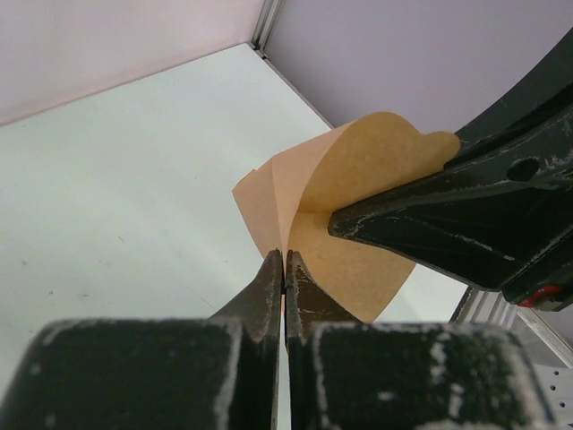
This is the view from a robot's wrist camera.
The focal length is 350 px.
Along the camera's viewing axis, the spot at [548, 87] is 11.6 centimeters out.
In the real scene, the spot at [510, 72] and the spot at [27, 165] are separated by 74.7 centimeters, point to point.
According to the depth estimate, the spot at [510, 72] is 56.4 centimeters from the camera.
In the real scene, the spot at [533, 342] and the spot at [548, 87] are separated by 76.4 centimeters, point to point.
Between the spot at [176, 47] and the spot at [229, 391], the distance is 72.5 centimeters.
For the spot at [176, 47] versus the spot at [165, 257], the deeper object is the spot at [176, 47].
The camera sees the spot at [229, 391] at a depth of 3.6 centimeters.
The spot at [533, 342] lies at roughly 69.5 centimeters from the camera.
